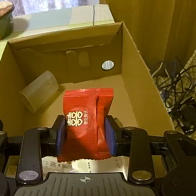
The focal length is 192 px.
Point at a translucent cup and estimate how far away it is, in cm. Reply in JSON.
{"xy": [40, 91], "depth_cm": 35.8}
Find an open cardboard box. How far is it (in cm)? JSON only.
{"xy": [1, 81], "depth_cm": 28.0}
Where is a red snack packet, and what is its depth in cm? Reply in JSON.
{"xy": [87, 125], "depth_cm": 14.0}
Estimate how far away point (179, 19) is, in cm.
71.3
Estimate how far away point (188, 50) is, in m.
0.84
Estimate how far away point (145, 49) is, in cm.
81.7
